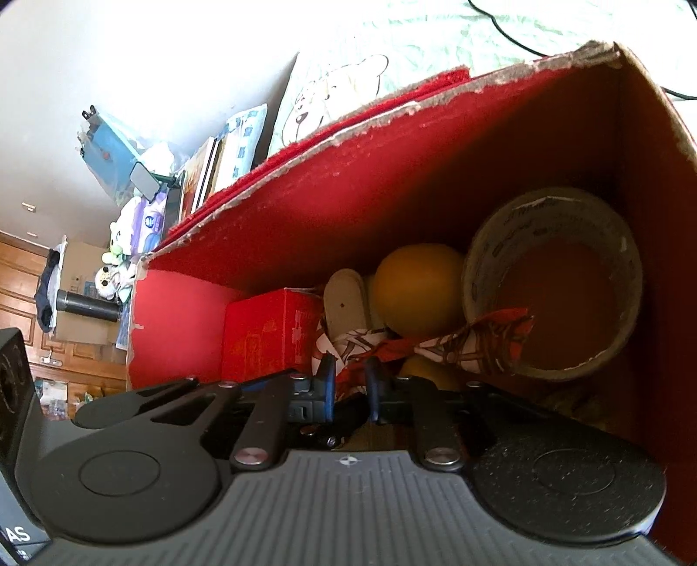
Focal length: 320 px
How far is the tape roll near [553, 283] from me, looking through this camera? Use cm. The camera is 15.8 centimetres from the tape roll near [553, 283].
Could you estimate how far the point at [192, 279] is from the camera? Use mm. 245 millimetres or so.
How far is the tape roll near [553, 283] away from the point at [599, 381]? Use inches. They're about 2.5 inches apart.
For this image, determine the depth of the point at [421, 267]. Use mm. The depth is 158 millimetres.
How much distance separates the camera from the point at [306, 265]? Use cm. Roughly 21.9 centimetres.
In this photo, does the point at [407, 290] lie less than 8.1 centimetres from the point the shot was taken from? no
